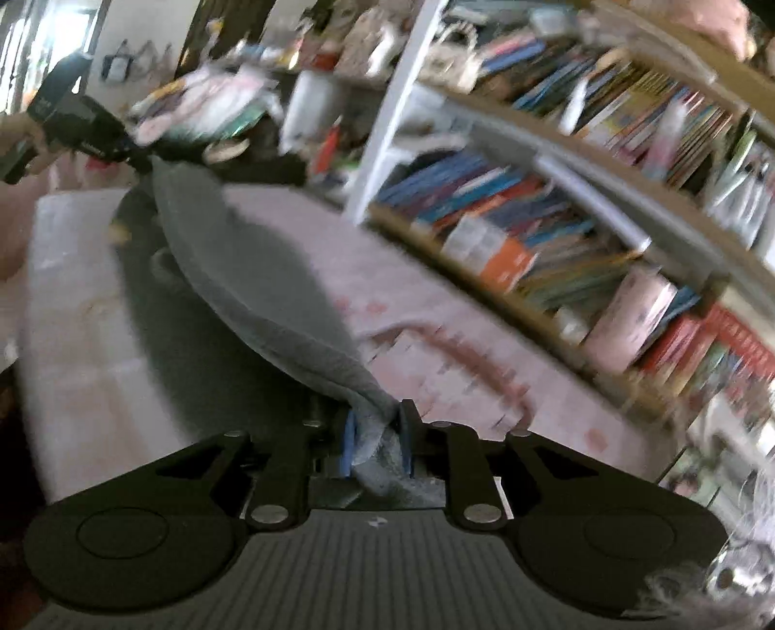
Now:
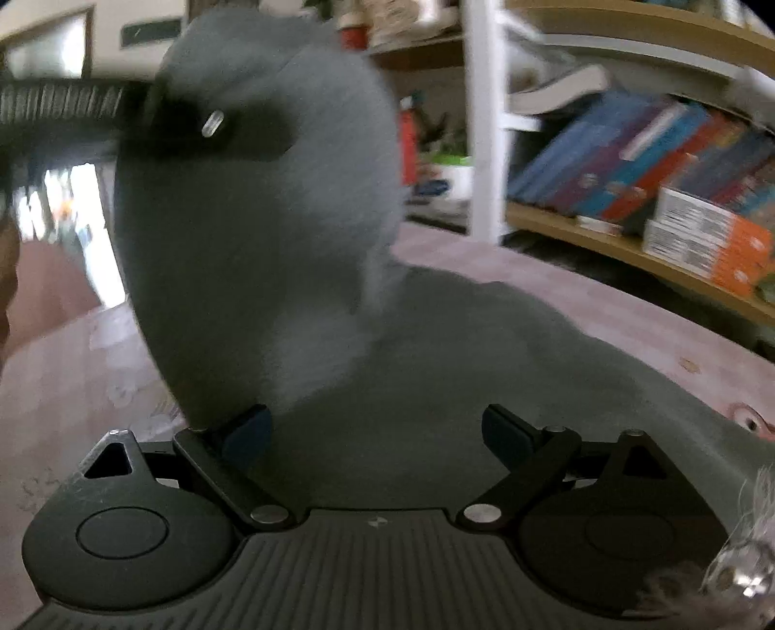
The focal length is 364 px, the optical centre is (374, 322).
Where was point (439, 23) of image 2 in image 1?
[379, 77]
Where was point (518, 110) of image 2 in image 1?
[401, 147]
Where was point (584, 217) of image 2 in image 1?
[419, 222]
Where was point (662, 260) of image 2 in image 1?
[452, 257]
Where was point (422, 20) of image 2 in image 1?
[369, 73]
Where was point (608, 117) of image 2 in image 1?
[456, 166]
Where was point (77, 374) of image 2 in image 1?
[106, 211]
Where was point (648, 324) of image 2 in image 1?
[427, 283]
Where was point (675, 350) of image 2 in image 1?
[435, 297]
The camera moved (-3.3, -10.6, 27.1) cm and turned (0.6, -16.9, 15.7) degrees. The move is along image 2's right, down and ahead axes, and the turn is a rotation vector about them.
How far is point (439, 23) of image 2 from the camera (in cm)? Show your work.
In image 1: (379, 77)
Lens distortion: too large to triangulate
Depth by eye ≈ 36.8 cm
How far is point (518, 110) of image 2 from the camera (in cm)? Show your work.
In image 1: (401, 147)
Lens distortion: too large to triangulate
Depth by eye ≈ 36.6 cm
